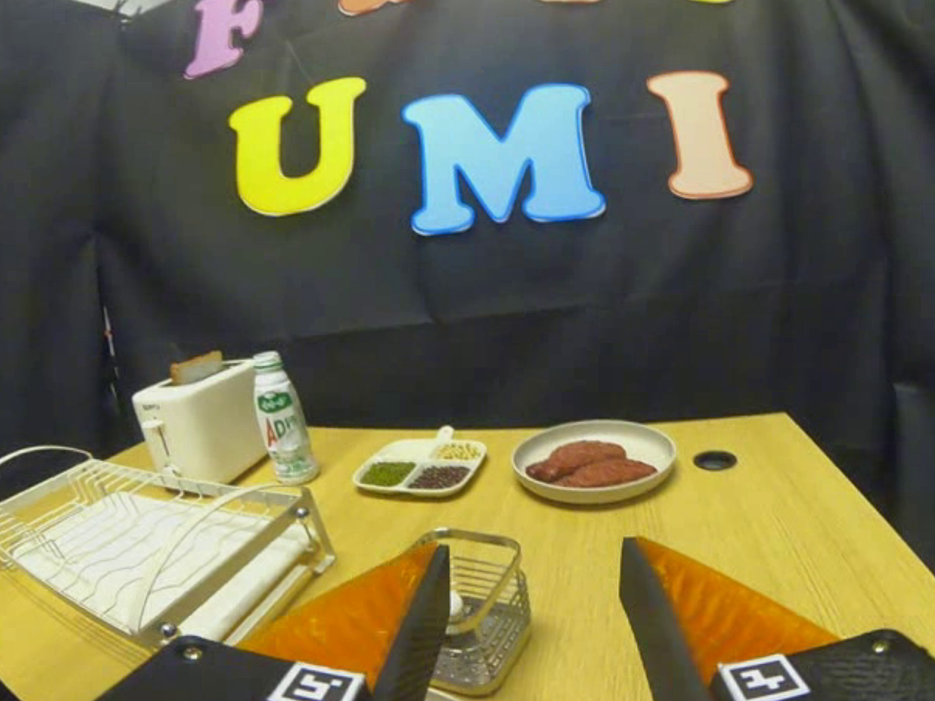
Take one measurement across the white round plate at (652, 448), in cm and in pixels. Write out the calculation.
Physical size ≈ 19.6 cm
Opposite edges: (512, 462), (673, 462)
Apparent size = 673 - 512 = 161 px
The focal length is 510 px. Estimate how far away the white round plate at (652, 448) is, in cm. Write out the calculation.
Distance from the camera = focal length × physical size / apparent size = 510 × 19.6 / 161 = 62.1 cm
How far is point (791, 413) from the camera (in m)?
0.877
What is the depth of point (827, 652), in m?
0.066
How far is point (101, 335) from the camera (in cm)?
83.9
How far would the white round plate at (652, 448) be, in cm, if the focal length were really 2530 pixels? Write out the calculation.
Distance from the camera = focal length × physical size / apparent size = 2530 × 19.6 / 161 = 308.0 cm
